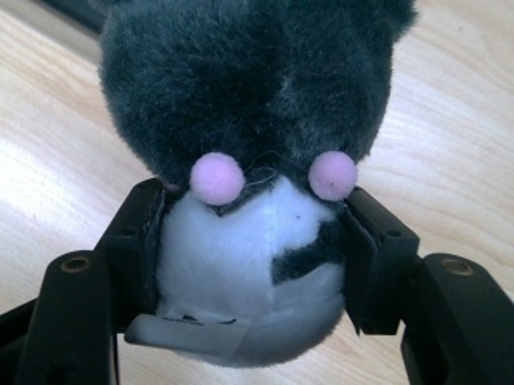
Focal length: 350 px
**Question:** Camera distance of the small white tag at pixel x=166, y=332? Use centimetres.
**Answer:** 7.4 centimetres

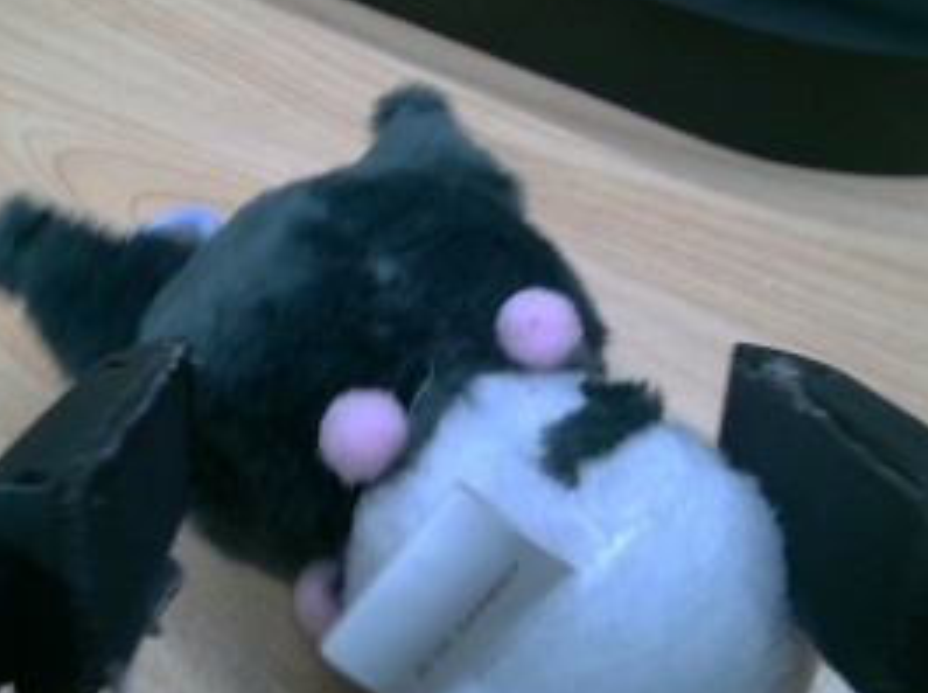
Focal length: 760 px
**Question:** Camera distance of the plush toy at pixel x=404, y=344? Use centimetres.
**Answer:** 8.2 centimetres

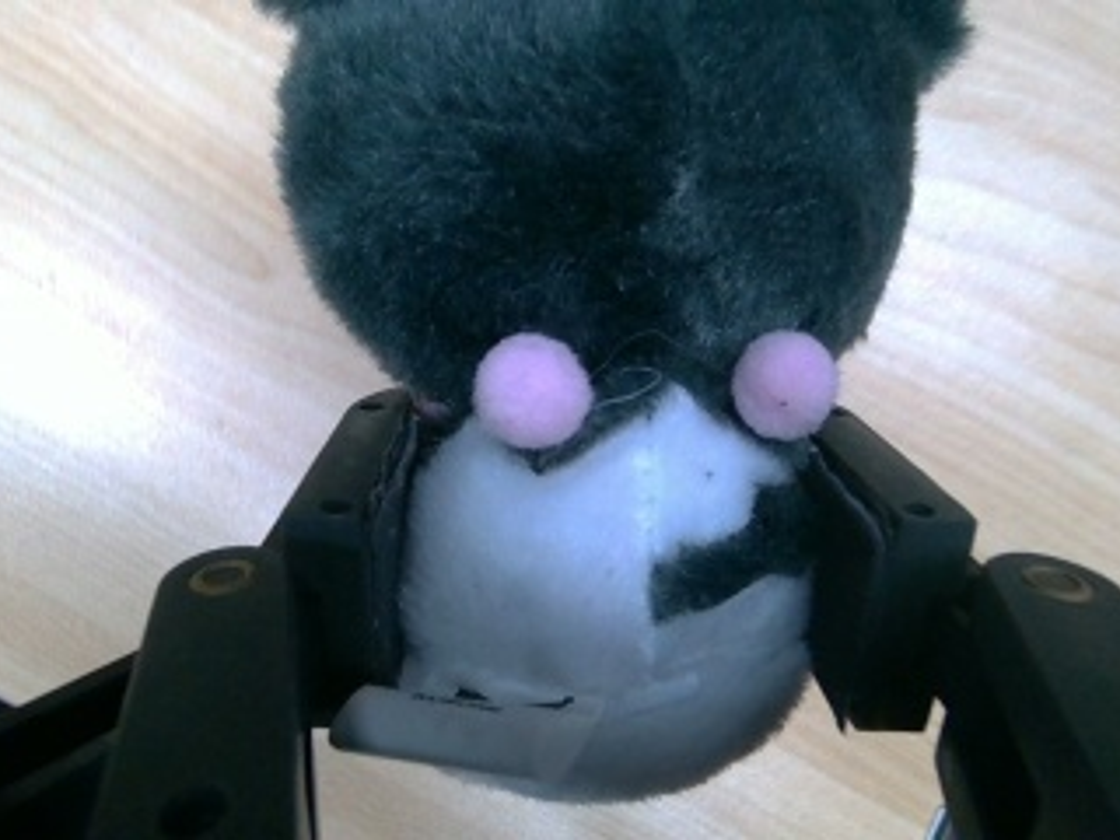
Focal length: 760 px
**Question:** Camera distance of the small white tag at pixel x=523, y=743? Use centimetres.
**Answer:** 7.3 centimetres

